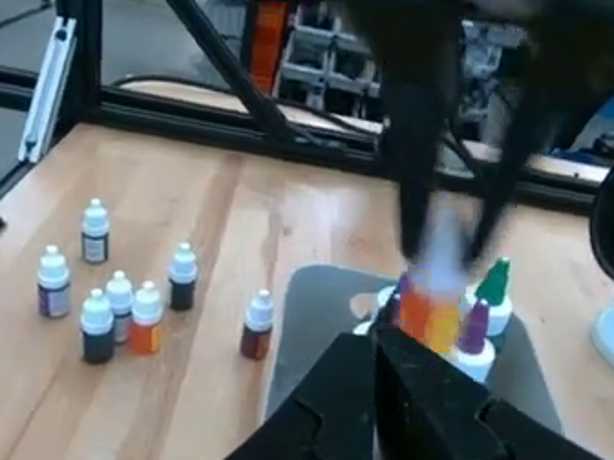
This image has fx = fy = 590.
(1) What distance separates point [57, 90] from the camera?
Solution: 58.3cm
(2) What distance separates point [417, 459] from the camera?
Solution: 7.5cm
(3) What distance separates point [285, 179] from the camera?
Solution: 62.3cm
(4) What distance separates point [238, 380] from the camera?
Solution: 36.5cm
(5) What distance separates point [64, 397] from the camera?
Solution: 33.0cm
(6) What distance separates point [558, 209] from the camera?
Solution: 68.2cm
